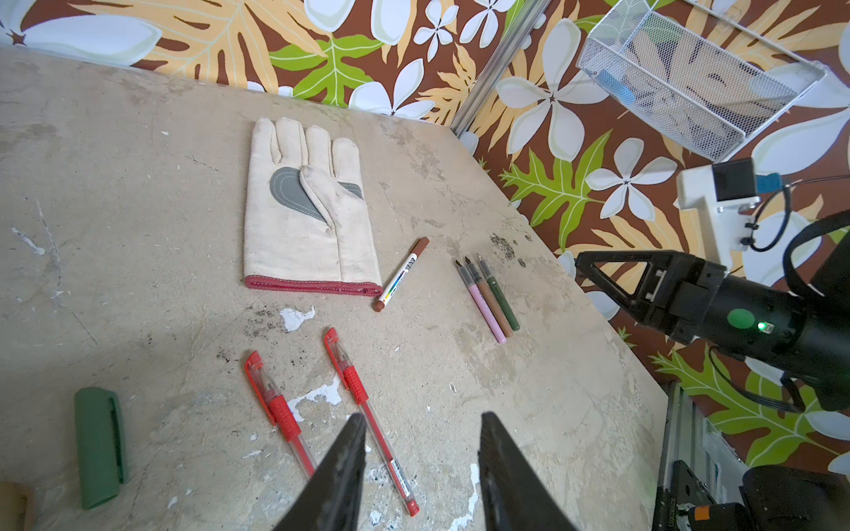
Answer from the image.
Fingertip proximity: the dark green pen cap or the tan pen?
the dark green pen cap
